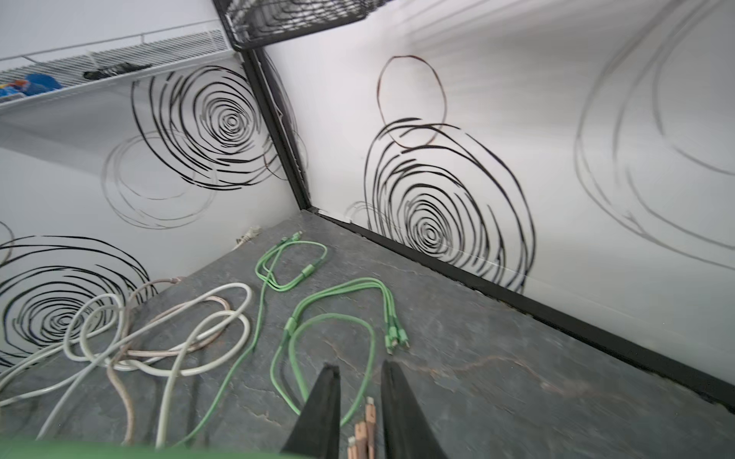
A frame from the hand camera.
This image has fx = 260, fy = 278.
depth of the spot at column 597, row 77
(in cm)

20.0 cm

The spot at column 185, row 313 — depth? (in cm)

45.0 cm

I'd like the distance from the camera to the spot at column 131, row 22. (in cm)

47.1 cm

If you measured from the camera, would the spot at column 451, row 388 or the spot at column 236, row 64 be closer?

The spot at column 451, row 388

What is the distance between the camera and the spot at column 592, row 269? (in cm)

26.0 cm

